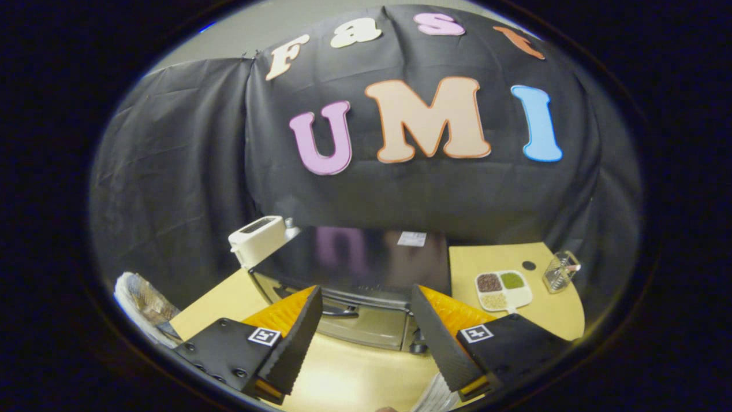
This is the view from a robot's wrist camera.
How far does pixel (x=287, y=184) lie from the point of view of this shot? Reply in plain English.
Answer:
It's about 32 in away.
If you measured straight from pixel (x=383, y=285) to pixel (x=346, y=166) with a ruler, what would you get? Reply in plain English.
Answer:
About 21 in apart.
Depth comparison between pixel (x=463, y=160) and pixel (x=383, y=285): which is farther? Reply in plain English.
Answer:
Pixel (x=463, y=160) sits farther back.
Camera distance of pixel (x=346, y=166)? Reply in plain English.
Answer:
Around 27 in.
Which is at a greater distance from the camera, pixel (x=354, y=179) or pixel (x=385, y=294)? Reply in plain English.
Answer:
Pixel (x=354, y=179) is the more distant one.
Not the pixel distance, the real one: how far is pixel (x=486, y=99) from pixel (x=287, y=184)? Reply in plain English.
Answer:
My estimate is 34 in.
